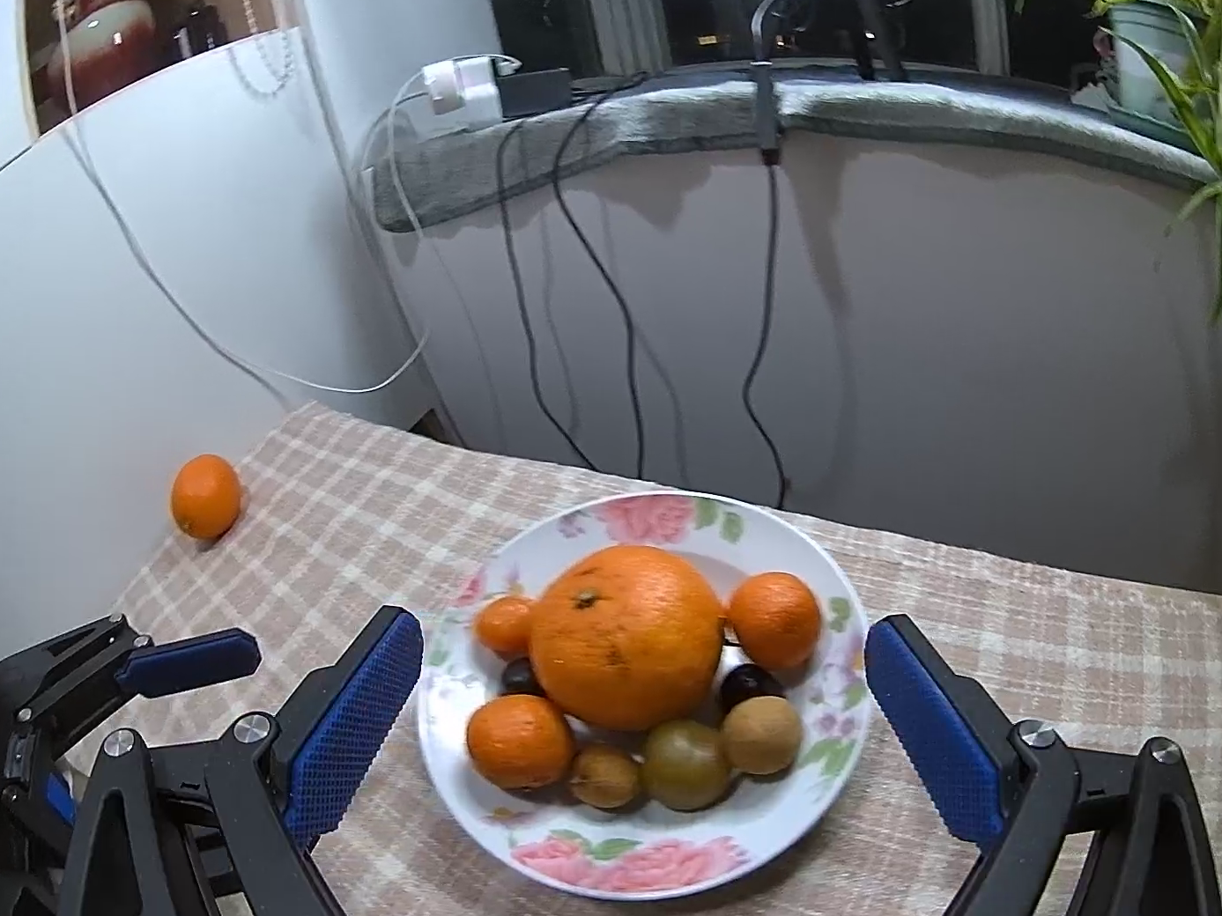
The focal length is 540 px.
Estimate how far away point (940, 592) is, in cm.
22.0
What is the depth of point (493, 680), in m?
0.21
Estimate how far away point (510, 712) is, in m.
0.17
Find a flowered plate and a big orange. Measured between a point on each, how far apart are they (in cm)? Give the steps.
Flowered plate: pixel (643, 853), depth ≈ 14.4 cm
Big orange: pixel (628, 631), depth ≈ 17.0 cm
Gap in the image plane ≈ 7.4 cm
Depth gap = 17.0 − 14.4 = 2.6 cm
Distance = √(gap in the image plane² + depth gap²) = √(7.4² + 2.6²) = 7.8 cm
